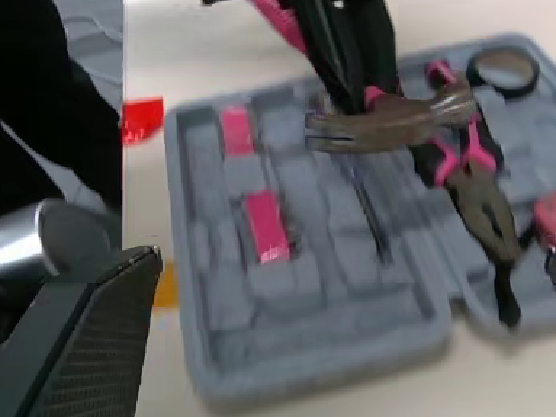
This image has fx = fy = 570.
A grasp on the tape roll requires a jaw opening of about 0.044 metres.
